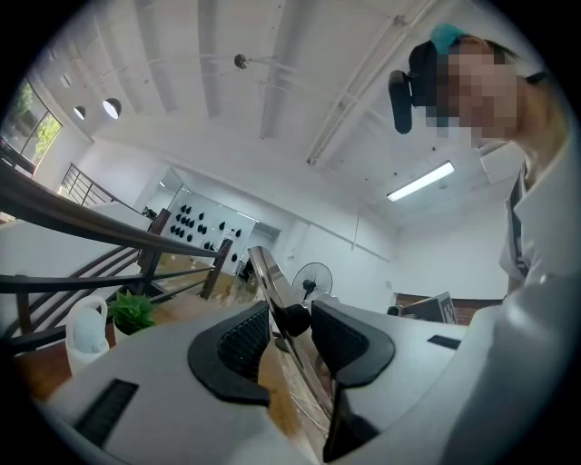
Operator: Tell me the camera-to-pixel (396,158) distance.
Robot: 1.92 meters.
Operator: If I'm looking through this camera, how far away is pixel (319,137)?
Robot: 2.12 meters.
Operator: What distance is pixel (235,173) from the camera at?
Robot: 2.41 meters.
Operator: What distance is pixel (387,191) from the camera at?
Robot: 2.65 meters.
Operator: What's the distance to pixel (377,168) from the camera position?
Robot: 2.32 meters.
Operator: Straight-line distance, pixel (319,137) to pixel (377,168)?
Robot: 1.31 meters.
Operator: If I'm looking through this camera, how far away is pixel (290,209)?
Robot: 2.52 meters.
